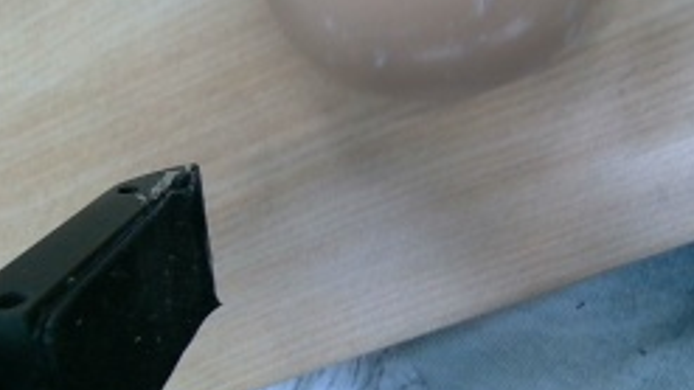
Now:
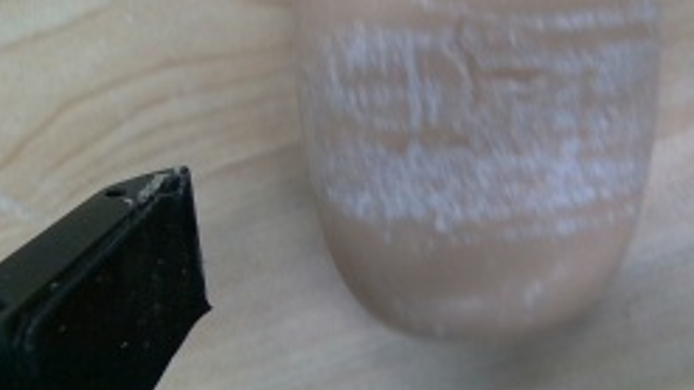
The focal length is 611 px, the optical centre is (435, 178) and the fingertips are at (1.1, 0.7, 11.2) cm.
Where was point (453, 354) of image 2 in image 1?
[430, 146]
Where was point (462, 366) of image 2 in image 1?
[437, 160]
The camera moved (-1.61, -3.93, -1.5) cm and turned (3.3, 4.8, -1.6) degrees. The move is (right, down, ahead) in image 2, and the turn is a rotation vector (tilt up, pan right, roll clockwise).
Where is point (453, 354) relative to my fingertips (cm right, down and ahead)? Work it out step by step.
Same point in image 1: (430, 146)
Lens distortion: small
Without the rotation = (430, 146) rotated by (-3.3, -4.8, 1.6) degrees = (379, 180)
Disparity in y = 180 − 354 = -174 px
Pixels from centre = 180 − 178 = 2 px
Depth = (focal length × move down − pixels from centre × move ahead) ÷ disparity = (611 × (-3.93) − 2 × (-1.5)) ÷ (-174) = (-2401.23 − (-3)) ÷ (-174) = -2398.23 ÷ (-174) = 13.8 cm
Right of the camera = (x − centre x) × depth ÷ focal length = (453 − 435) × 13.8 ÷ 611 = 0.4 cm
Down from the camera = (y − centre y) × depth ÷ focal length = (354 − 178) × 13.8 ÷ 611 = 4.0 cm
From the fingertips = (right, down, depth) − fingertips = (0.4, 4.0, 13.8) − (1.1, 0.7, 11.2) = (-0.7, 3.3, 2.6) cm
If I closed now, would that point be between the fingertips? no
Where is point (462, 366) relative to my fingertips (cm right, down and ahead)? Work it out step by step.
Same point in image 1: (437, 160)
Lens distortion: small
Without the rotation = (437, 160) rotated by (-3.3, -4.8, 1.6) degrees = (386, 195)
Disparity in y = 195 − 366 = -171 px
Pixels from centre = 195 − 178 = 17 px
Depth = (focal length × move down − pixels from centre × move ahead) ÷ disparity = (611 × (-3.93) − 17 × (-1.5)) ÷ (-171) = (-2401.23 − (-25.5)) ÷ (-171) = -2375.73 ÷ (-171) = 13.9 cm
Right of the camera = (x − centre x) × depth ÷ focal length = (462 − 435) × 13.9 ÷ 611 = 0.6 cm
Down from the camera = (y − centre y) × depth ÷ focal length = (366 − 178) × 13.9 ÷ 611 = 4.3 cm
From the fingertips = (right, down, depth) − fingertips = (0.6, 4.3, 13.9) − (1.1, 0.7, 11.2) = (-0.5, 3.6, 2.7) cm
If I closed now, would that point be between the fingertips? no
